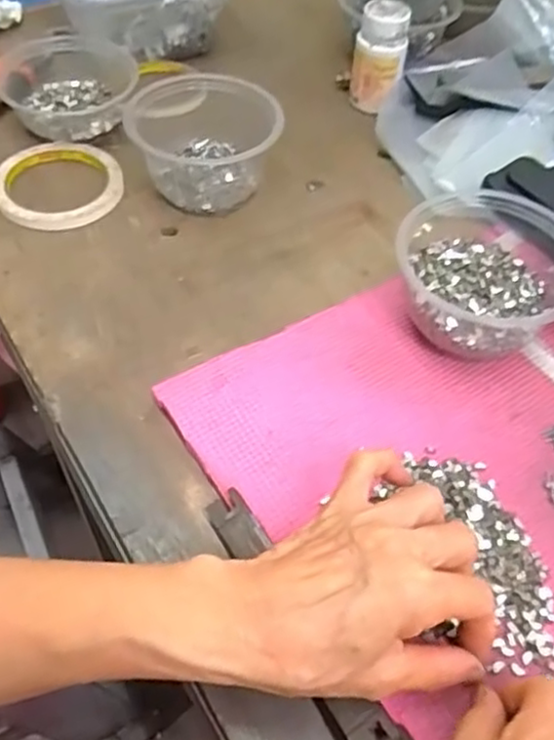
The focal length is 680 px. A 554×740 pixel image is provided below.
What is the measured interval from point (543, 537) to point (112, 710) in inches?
26.75

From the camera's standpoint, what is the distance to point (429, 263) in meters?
0.45

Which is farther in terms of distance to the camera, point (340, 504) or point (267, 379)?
point (267, 379)

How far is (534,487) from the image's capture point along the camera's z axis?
38.8 centimetres

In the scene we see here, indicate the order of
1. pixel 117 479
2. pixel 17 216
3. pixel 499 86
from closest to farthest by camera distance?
pixel 117 479 < pixel 17 216 < pixel 499 86

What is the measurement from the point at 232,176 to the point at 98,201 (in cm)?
10.5

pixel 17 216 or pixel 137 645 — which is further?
pixel 17 216

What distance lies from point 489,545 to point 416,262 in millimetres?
188

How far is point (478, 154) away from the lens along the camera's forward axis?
0.58m

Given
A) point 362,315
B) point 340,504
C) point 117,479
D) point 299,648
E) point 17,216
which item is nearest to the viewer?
point 299,648

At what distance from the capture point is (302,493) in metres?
0.38

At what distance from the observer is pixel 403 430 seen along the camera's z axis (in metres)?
0.41

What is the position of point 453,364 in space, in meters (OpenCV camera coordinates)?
(0.114, -0.003, 0.442)

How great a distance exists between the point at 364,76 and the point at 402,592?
0.47 m

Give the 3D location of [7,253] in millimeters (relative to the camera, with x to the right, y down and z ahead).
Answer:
(-197, -85, 503)

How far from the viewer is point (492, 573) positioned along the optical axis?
347 mm

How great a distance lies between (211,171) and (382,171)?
149 millimetres

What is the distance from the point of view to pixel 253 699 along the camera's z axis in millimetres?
324

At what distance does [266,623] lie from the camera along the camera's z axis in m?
0.27

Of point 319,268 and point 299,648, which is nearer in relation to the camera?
point 299,648

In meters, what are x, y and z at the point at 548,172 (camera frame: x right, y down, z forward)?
(0.220, -0.159, 0.555)

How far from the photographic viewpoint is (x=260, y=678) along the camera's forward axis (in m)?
0.27

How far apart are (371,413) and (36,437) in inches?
34.10
